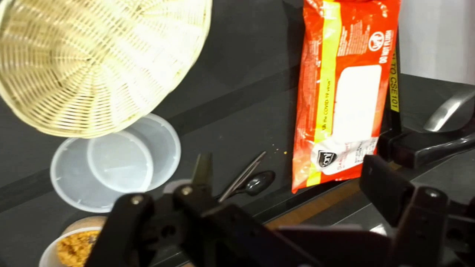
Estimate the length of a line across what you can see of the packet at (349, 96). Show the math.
Actual span: about 13.1 cm
Opposite edges: (298, 92), (385, 99)
Span in pixels = sqrt((385 - 298)^2 + (99 - 92)^2) = 87 px
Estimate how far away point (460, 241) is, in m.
0.113
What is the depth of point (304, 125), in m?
0.408
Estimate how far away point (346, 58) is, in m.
0.362
